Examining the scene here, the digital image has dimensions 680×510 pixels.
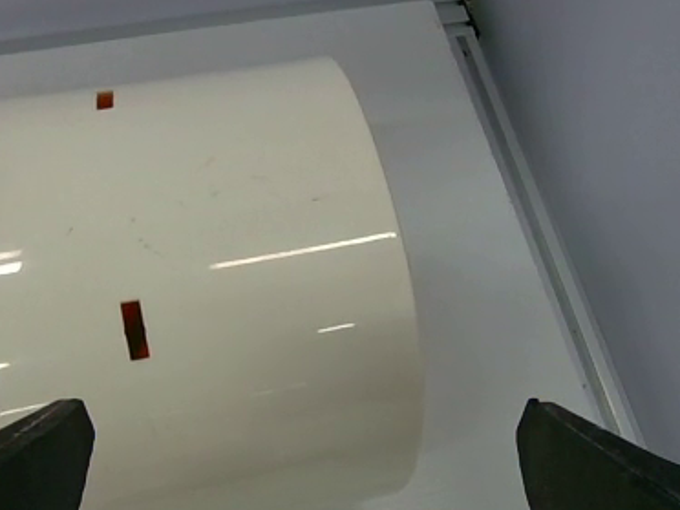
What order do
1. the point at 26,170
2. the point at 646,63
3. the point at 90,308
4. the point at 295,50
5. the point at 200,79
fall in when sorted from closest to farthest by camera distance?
the point at 90,308
the point at 26,170
the point at 200,79
the point at 646,63
the point at 295,50

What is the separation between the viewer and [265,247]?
0.890 ft

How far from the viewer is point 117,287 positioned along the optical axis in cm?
25.9

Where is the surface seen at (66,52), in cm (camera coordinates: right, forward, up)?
(-24.6, 64.9, 18.2)

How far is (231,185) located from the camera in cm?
28.0

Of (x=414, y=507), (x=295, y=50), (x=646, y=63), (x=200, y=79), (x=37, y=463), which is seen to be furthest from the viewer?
(x=295, y=50)

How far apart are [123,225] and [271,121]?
2.98 inches

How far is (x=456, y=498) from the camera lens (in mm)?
466

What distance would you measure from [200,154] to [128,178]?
3.0 cm

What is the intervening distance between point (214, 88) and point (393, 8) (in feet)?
1.400

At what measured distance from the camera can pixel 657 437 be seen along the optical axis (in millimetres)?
526

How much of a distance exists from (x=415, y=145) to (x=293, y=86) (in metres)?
0.309

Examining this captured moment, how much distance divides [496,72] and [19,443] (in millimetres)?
662

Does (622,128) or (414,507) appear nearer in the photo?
(414,507)

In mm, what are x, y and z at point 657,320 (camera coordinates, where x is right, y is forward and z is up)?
(222, 514, -47)

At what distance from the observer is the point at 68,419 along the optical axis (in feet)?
0.436

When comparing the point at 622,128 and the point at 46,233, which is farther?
the point at 622,128

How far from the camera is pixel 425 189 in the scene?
59.4 centimetres

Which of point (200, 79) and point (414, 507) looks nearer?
point (200, 79)

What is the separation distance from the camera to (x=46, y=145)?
0.286 meters

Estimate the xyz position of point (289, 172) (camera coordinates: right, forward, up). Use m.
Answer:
(-0.020, 0.286, 0.032)

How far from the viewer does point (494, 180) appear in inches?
23.69

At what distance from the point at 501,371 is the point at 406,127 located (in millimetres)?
229
